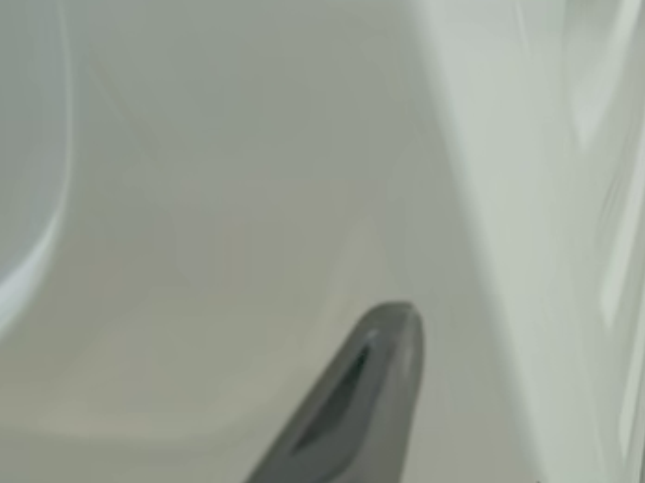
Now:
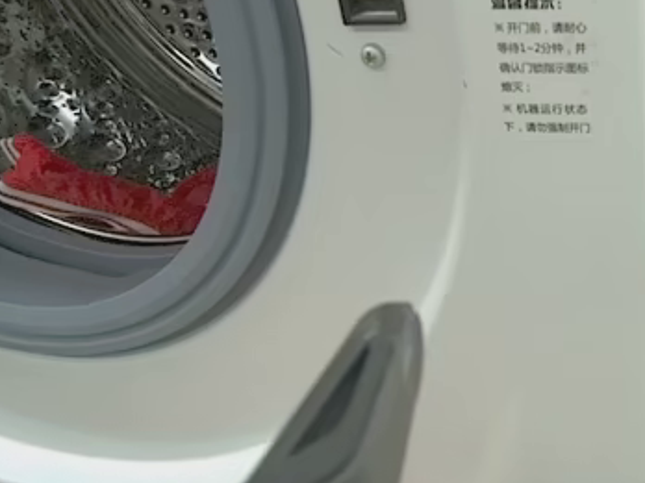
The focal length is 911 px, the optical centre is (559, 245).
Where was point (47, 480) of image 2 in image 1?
out of view
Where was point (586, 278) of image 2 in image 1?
[298, 17]
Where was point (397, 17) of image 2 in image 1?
out of view
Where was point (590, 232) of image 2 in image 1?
out of view
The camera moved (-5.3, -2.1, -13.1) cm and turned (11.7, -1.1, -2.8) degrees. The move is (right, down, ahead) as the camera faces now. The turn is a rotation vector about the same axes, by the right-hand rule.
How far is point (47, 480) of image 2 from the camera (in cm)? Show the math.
Same point in image 1: out of view, so can't triangulate
Depth: about 43.9 cm
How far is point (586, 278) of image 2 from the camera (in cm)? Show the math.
Same point in image 1: (298, 17)
Lens distortion: small
Corrected for the turn = (298, 17) rotated by (-11.7, 1.1, 2.8) degrees = (331, 197)
Disparity in x = 331 - 586 = -255 px
Pixels from centre = 331 - 559 = -228 px
Depth = (focal length * move right - pixels from centre * move ahead) / disparity = (911 * (-5.3) - (-228) * (-13.1)) / (-255) = (-4828.3 - 2986.8) / (-255) = -7815.1 / (-255) = 30.6 cm
